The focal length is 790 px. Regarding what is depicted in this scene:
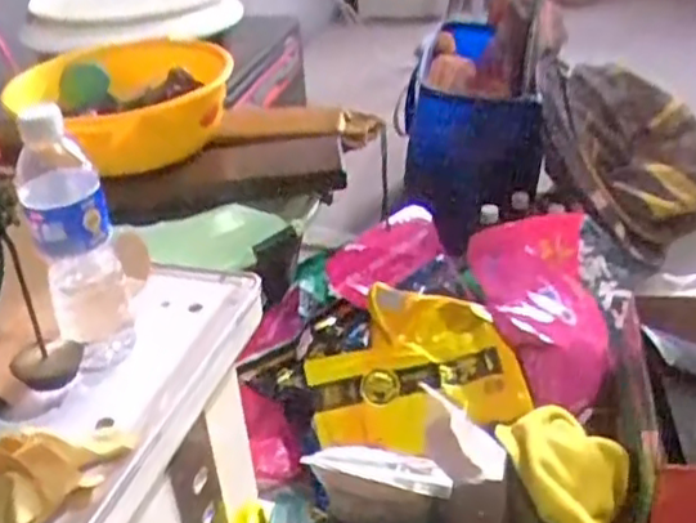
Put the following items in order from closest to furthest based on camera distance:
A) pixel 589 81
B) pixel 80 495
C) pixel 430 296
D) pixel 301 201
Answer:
pixel 80 495, pixel 301 201, pixel 430 296, pixel 589 81

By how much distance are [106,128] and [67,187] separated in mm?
338

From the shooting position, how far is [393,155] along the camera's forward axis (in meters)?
1.789

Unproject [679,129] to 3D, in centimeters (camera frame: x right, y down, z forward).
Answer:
(67.5, -26.8, 163.1)

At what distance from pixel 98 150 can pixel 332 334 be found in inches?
15.71

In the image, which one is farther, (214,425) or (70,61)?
(70,61)

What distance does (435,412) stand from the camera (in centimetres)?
93.7

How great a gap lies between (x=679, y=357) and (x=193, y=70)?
702mm

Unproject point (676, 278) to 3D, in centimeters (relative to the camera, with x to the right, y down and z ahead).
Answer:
(57.1, 3.0, 139.6)

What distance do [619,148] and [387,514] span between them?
926mm

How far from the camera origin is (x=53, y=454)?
534 mm

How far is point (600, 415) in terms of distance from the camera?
1.052 m

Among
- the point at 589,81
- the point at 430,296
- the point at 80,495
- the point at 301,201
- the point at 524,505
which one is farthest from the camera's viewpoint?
the point at 589,81

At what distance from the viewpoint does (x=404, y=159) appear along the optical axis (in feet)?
5.865

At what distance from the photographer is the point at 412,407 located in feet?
3.404

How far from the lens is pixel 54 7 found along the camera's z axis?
1.308m

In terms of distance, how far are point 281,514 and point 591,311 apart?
0.506m

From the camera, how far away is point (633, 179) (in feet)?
4.840

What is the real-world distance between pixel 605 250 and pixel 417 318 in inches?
13.48

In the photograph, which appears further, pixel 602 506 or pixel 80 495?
pixel 602 506

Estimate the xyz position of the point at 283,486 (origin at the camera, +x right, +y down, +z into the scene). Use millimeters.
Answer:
(-87, 302, 1065)

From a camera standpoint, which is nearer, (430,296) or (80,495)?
(80,495)

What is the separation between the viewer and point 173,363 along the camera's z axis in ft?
2.473
